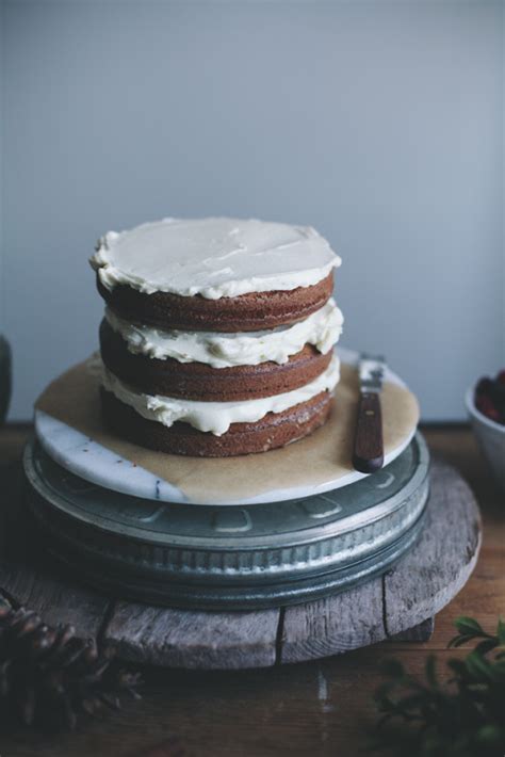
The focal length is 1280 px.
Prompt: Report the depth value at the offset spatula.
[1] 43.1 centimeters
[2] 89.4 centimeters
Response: 2

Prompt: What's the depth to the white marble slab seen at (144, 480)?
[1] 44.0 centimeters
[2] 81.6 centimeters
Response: 2

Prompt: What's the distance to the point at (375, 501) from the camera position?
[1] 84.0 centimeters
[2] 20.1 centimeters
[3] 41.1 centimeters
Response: 1

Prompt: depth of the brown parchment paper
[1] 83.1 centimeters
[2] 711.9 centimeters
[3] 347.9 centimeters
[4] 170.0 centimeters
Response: 1

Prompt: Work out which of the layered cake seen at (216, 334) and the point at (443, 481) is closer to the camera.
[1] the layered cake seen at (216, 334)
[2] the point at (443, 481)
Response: 1

